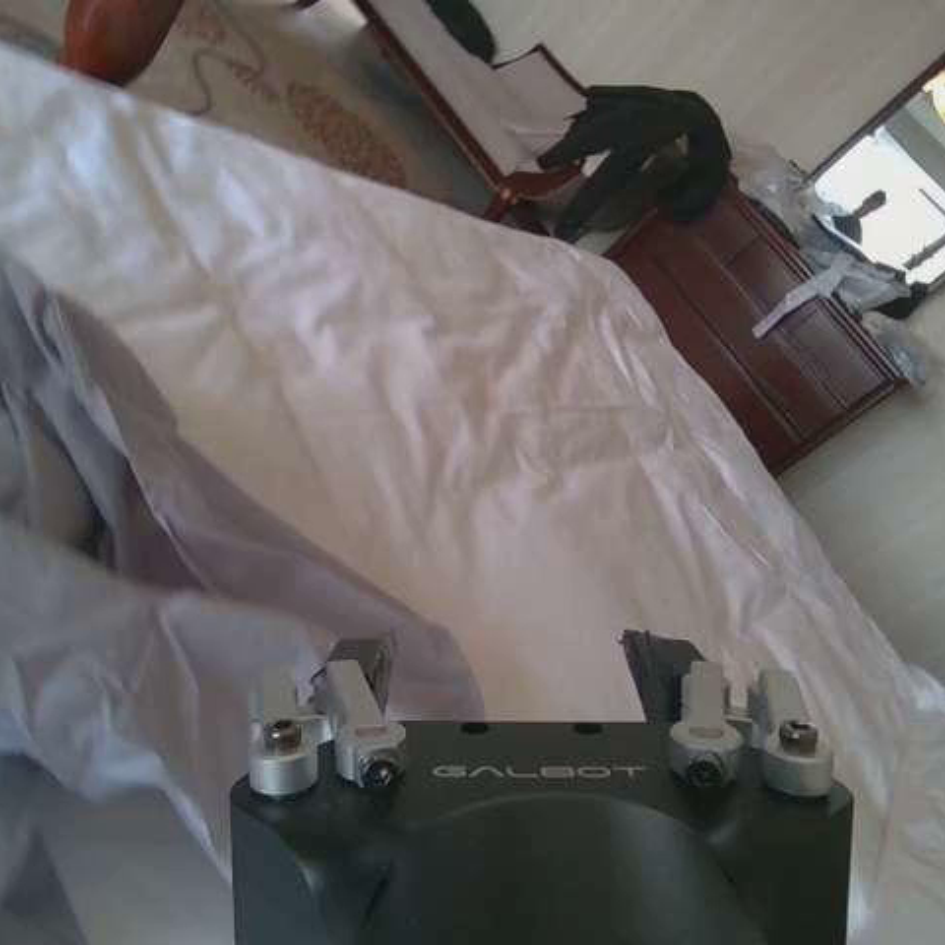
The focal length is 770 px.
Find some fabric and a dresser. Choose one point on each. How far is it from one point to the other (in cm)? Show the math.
Fabric: pixel (430, 388), depth ≈ 77.8 cm
Dresser: pixel (713, 274), depth ≈ 303.1 cm
Difference across the image ≈ 121.7 cm
Depth difference = 303.1 - 77.8 = 225.3 cm
Total distance = sqrt(difference across the image^2 + depth difference^2) = sqrt(121.7^2 + 225.3^2) = 256.1 cm
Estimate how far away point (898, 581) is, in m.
3.22
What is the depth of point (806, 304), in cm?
285.3
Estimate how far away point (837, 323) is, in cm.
280.9
